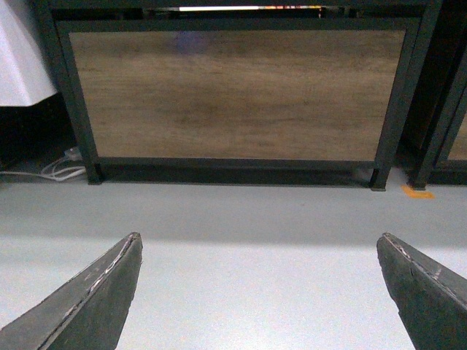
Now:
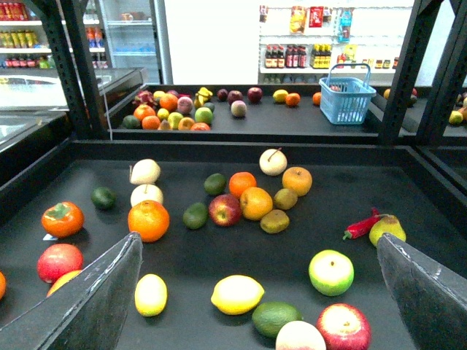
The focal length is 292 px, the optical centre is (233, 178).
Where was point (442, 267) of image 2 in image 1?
on the gripper
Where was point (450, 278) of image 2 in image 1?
on the gripper
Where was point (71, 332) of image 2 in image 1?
on the gripper
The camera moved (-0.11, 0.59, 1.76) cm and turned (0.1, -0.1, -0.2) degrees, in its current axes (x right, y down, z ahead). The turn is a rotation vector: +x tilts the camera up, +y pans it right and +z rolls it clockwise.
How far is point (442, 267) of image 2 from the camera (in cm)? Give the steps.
In image 1: it moves with the camera, so can't triangulate
Estimated depth ~ 7.8 cm
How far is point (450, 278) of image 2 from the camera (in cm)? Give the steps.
In image 1: it moves with the camera, so can't triangulate
Estimated depth ~ 7.4 cm
